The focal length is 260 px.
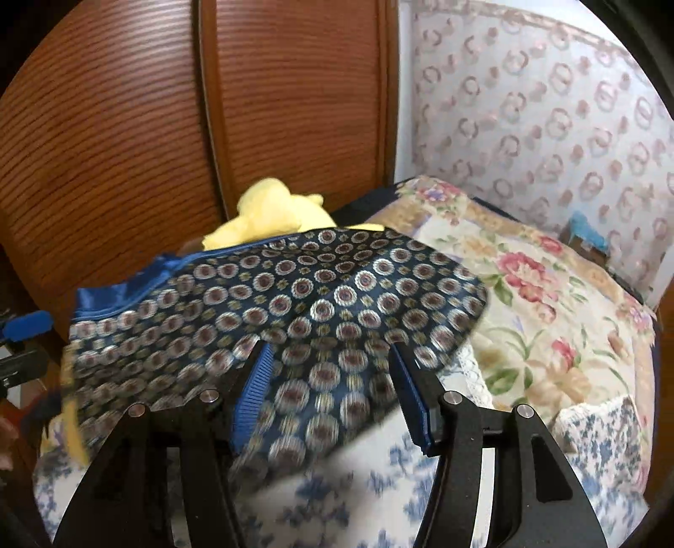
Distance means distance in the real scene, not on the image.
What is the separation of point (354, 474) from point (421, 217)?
2.976 ft

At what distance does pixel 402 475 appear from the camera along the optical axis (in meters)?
0.13

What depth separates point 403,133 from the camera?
5.693 feet

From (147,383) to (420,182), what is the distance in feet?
4.09

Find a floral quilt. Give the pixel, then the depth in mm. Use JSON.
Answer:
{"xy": [547, 295], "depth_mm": 615}

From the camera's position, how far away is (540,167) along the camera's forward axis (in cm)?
112.7

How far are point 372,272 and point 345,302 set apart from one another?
0.03 meters

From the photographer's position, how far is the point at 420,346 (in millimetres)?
150

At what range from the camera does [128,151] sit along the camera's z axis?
42.5cm

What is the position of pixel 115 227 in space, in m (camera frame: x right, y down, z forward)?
(-0.547, -0.131, 0.483)

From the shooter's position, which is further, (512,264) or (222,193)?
(512,264)

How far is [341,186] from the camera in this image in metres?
0.95

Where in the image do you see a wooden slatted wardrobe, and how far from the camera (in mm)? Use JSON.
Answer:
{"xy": [168, 126], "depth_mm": 471}

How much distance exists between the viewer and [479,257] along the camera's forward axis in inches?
30.24

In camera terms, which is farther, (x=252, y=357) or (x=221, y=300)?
(x=221, y=300)

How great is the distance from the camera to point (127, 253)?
0.54 metres

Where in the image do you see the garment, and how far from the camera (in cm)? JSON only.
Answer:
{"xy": [303, 303], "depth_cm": 17.4}

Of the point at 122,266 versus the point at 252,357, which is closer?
the point at 252,357

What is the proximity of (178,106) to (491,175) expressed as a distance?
70.90 inches

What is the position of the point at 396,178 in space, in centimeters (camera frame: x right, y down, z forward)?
(55.0, -84.3, 200.3)
